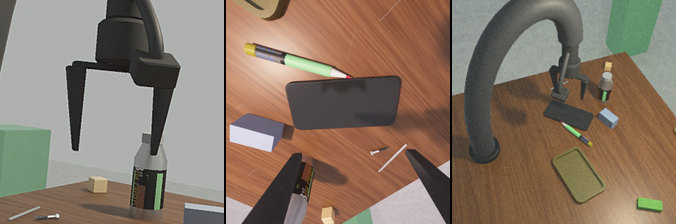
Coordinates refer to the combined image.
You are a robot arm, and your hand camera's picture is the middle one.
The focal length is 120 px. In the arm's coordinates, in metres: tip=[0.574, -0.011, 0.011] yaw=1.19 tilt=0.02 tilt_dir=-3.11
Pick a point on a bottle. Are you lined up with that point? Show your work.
Bottle: pixel (301, 192)
Going straight down, the gripper lands at: (346, 108)
Offset right in the picture ≈ -0.066 m
Offset up in the picture ≈ -0.099 m
Picture right, in the arm's axes = (cos(yaw), sin(yaw)) = (cos(1.19), sin(1.19)) = (0.372, 0.928)
Picture up, in the arm's axes = (-sin(yaw), cos(yaw)) = (-0.928, 0.372)
Move = offset right × picture right + offset up × picture up = -0.066 × (0.372, 0.928) + (-0.099) × (-0.928, 0.372) = (0.067, -0.098) m
New position = tip + move = (0.574, -0.011) + (0.067, -0.098) = (0.641, -0.109) m
Distance to move = √(0.067² + (-0.098)²) = 0.119 m
Lined up (within 0.02 m)? 0.119 ≥ 0.02, so no
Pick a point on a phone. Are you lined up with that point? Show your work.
Phone: pixel (343, 102)
Going straight down, the gripper lands at: (346, 108)
Offset right in the picture ≈ -0.003 m
Offset up in the picture ≈ 0.008 m
Picture right, in the arm's axes = (cos(yaw), sin(yaw)) = (cos(1.19), sin(1.19)) = (0.372, 0.928)
Picture up, in the arm's axes = (-sin(yaw), cos(yaw)) = (-0.928, 0.372)
Move = offset right × picture right + offset up × picture up = -0.003 × (0.372, 0.928) + 0.008 × (-0.928, 0.372) = (-0.009, 0.000) m
New position = tip + move = (0.574, -0.011) + (-0.009, 0.000) = (0.565, -0.011) m
Distance to move = √((-0.009)² + 0.000²) = 0.009 m
Lined up (within 0.02 m)? 0.009 < 0.02, so yes
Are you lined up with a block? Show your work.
Block: pixel (256, 132)
Going straight down, the gripper lands at: (346, 108)
Offset right in the picture ≈ -0.119 m
Offset up in the picture ≈ -0.017 m
Picture right, in the arm's axes = (cos(yaw), sin(yaw)) = (cos(1.19), sin(1.19)) = (0.372, 0.928)
Picture up, in the arm's axes = (-sin(yaw), cos(yaw)) = (-0.928, 0.372)
Move = offset right × picture right + offset up × picture up = -0.119 × (0.372, 0.928) + (-0.017) × (-0.928, 0.372) = (-0.028, -0.117) m
New position = tip + move = (0.574, -0.011) + (-0.028, -0.117) = (0.546, -0.128) m
Distance to move = √((-0.028)² + (-0.117)²) = 0.120 m
Lined up (within 0.02 m)? 0.120 ≥ 0.02, so no
